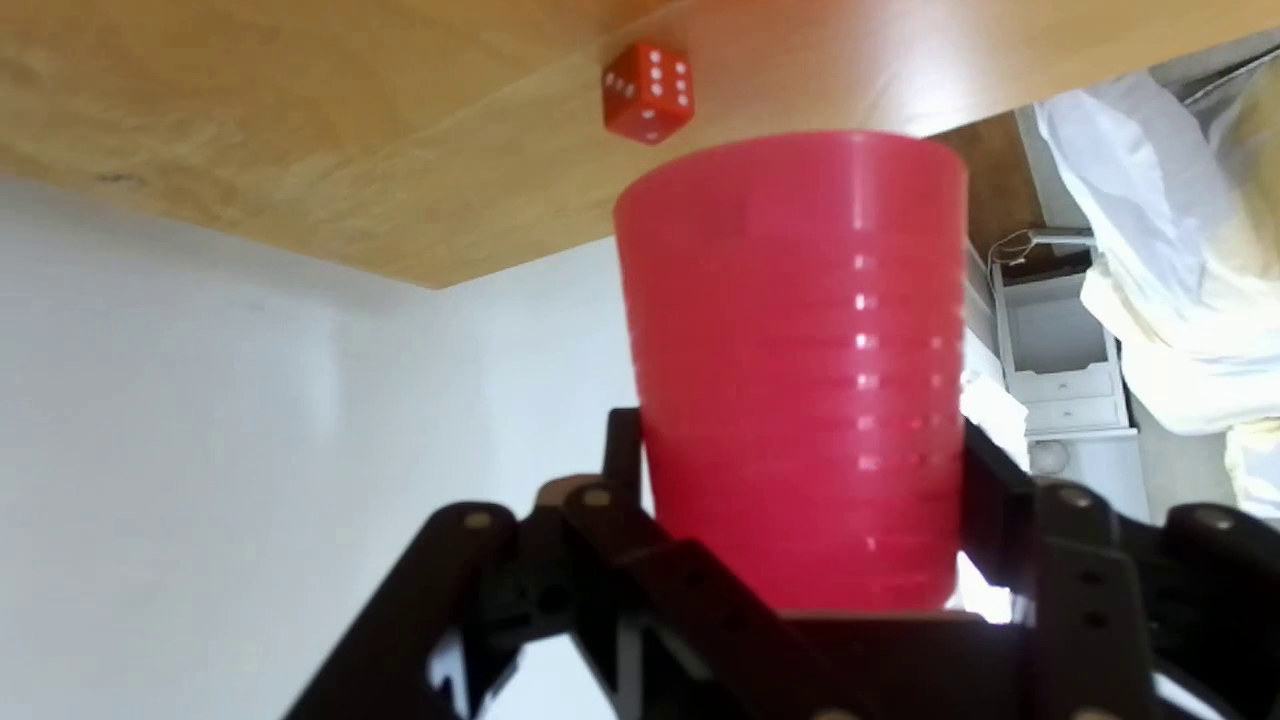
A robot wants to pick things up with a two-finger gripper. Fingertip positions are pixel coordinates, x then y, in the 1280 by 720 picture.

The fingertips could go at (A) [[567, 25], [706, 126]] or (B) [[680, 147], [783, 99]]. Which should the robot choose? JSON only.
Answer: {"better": "A", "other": "misses"}

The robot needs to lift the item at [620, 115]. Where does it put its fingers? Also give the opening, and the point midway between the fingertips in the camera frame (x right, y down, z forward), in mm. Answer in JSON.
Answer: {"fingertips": [[576, 52], [708, 106]], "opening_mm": 38, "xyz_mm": [0, -64, 167]}

